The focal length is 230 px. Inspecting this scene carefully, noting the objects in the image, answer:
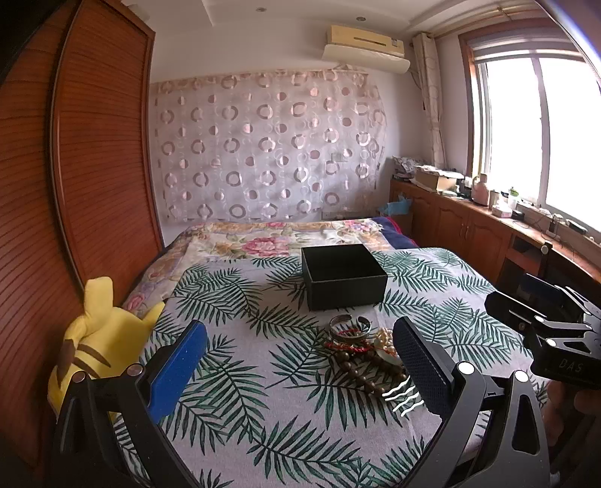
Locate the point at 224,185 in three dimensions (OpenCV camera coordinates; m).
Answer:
(-0.717, -0.666, 2.042)

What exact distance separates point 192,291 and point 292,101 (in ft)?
6.659

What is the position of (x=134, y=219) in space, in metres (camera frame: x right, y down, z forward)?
(-0.856, -0.186, 0.960)

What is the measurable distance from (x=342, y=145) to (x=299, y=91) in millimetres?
678

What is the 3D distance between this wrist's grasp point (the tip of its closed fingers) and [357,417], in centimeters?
17.0

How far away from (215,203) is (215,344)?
203.3 cm

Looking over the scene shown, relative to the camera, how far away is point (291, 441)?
17.8 cm

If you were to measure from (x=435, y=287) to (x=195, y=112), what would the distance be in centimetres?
226.4

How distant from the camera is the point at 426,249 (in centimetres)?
55.7

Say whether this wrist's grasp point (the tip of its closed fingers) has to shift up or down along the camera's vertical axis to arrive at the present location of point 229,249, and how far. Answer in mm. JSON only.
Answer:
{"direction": "up", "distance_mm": 68}

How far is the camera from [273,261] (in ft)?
1.711

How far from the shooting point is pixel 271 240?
4.422 ft

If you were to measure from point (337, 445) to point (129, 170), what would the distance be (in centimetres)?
130.0

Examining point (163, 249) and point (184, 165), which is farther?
point (184, 165)

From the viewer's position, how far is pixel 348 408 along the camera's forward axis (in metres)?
0.213

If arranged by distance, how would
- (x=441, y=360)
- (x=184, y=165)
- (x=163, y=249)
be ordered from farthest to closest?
(x=184, y=165) → (x=163, y=249) → (x=441, y=360)

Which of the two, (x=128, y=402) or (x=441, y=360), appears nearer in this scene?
(x=128, y=402)

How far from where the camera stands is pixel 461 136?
1529 mm

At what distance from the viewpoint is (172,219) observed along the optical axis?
2.079 m

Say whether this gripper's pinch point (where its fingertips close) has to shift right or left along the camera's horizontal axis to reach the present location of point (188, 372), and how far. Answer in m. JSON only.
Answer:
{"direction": "left", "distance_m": 0.050}

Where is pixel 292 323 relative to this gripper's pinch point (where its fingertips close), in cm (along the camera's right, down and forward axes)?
(-1.2, 6.9, 21.2)

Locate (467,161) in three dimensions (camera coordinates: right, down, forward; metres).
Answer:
(1.503, -0.839, 1.545)

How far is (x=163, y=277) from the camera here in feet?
2.807

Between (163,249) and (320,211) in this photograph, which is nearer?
(163,249)

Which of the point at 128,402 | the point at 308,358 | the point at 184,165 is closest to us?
the point at 128,402

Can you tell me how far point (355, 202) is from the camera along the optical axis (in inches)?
89.63

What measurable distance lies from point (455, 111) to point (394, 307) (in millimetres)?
2244
